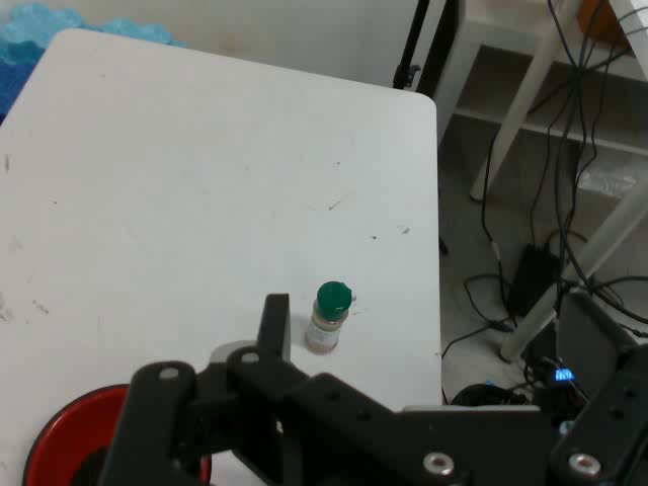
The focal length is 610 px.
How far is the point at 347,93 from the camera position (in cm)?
95.8

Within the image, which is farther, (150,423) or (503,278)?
(503,278)

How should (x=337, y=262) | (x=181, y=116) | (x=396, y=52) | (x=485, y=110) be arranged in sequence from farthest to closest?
1. (x=485, y=110)
2. (x=396, y=52)
3. (x=181, y=116)
4. (x=337, y=262)

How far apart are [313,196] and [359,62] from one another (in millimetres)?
694

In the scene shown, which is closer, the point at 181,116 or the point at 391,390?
the point at 391,390

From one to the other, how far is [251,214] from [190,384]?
673 millimetres

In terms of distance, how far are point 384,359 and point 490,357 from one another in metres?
0.72

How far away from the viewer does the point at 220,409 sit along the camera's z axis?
0.13 meters

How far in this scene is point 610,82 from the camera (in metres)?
1.59

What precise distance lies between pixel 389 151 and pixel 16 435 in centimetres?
59.0

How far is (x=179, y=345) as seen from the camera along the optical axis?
673 mm

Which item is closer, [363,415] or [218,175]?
[363,415]

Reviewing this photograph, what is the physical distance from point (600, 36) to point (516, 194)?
478 millimetres

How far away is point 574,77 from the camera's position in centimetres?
137.4

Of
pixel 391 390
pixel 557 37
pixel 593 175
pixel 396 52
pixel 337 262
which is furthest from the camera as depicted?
pixel 593 175

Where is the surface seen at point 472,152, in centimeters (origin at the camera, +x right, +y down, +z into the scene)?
(41.8, -25.5, 174.0)

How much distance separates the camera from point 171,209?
0.78 metres

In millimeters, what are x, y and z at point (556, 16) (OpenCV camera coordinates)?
(452, -441, 1208)

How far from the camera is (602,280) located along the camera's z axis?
1.56 metres

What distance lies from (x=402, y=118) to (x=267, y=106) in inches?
8.14

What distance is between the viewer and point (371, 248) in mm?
790

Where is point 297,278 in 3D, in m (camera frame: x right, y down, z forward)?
(-0.034, 0.045, 0.745)

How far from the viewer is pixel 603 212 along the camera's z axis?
1665mm
